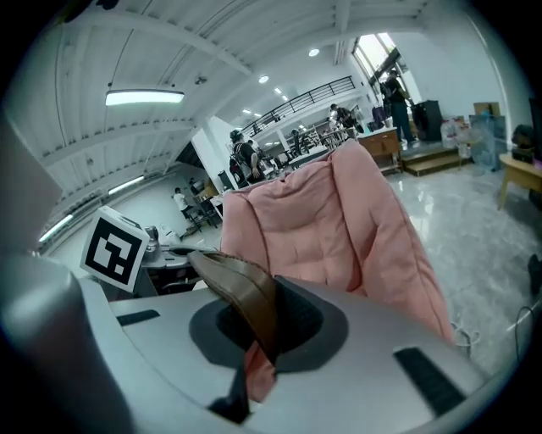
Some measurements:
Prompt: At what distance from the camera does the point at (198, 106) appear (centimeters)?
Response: 209.1 centimeters

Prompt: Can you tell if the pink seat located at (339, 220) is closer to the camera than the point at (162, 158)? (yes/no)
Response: Yes

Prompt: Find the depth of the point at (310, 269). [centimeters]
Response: 45.4 centimeters

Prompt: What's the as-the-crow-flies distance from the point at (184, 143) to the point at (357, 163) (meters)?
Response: 4.224 meters

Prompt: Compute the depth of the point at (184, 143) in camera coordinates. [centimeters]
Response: 294.1 centimeters

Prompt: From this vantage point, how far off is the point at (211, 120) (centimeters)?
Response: 254.9 centimeters

